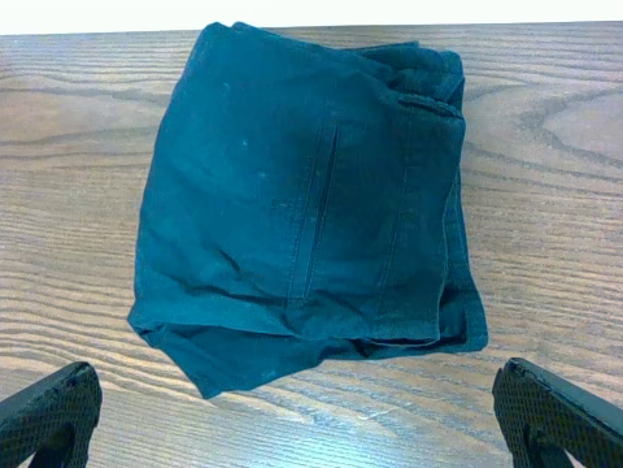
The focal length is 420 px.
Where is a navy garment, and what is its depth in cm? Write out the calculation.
Position in the image: (301, 246)
Endpoints: (281, 37), (311, 366)
Size in the image = √((311 − 281)² + (366 − 37)²) = 330 px
Actual size ≈ 24.8 cm
Depth = focal length × actual size / size in the image = 420 × 24.8 / 330 = 31.6 cm
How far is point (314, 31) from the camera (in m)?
0.405
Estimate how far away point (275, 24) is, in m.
0.408
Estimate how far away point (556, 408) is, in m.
0.074
